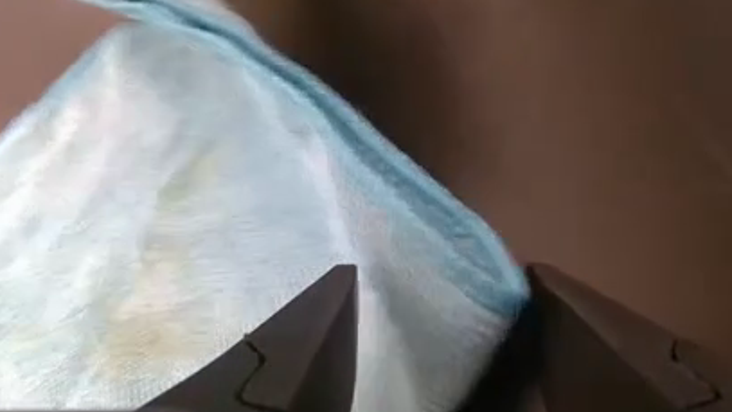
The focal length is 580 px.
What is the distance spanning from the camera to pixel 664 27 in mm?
127

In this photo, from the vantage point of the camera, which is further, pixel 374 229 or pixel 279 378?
pixel 374 229

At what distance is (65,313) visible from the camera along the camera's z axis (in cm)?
18.3

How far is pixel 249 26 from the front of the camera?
0.694 ft

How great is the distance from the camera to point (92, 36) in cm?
27.0

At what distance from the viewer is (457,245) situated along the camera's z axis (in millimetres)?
122

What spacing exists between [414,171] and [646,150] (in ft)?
0.164

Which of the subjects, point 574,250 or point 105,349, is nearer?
point 574,250

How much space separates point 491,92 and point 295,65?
2.81 inches

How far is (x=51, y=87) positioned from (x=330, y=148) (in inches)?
6.93

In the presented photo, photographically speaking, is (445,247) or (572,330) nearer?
(572,330)

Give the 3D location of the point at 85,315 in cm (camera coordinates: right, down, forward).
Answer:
(-8.4, 3.3, 17.8)

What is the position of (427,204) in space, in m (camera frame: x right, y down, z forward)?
(0.014, 0.000, 0.130)

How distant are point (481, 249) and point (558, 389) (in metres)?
0.036

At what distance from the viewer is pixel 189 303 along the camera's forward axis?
0.159 m

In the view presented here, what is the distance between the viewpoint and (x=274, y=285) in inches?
5.75

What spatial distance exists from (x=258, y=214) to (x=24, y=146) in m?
0.141

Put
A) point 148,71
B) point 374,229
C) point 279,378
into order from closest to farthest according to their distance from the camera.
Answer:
point 279,378, point 374,229, point 148,71

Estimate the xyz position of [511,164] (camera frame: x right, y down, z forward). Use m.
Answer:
(0.033, -0.009, 0.132)

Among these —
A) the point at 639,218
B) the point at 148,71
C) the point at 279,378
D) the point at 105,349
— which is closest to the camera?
the point at 279,378

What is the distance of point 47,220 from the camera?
0.210 meters

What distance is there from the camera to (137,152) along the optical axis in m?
0.199

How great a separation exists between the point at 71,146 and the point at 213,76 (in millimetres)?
71
